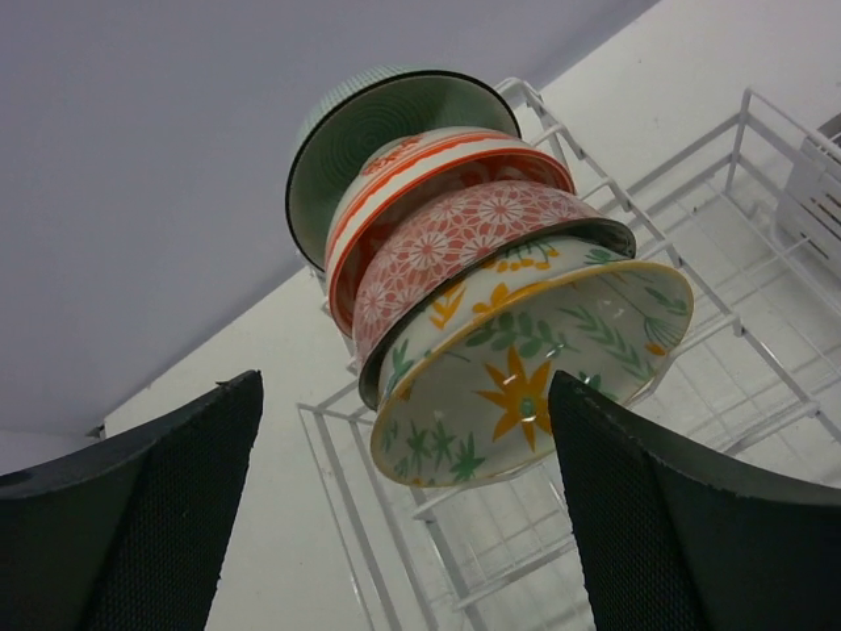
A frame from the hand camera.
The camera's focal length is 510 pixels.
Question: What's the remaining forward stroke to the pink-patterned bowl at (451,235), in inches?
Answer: 1.7

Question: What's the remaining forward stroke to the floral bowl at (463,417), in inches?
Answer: 1.4

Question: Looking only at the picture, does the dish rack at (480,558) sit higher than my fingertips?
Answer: Nope.

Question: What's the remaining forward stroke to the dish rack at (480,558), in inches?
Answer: 2.3

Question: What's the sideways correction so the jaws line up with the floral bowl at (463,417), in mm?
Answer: 23 right

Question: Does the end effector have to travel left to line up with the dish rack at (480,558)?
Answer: Nope.

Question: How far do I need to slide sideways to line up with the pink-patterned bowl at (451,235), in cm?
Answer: 1.5 right

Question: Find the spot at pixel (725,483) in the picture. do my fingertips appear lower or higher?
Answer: Higher.

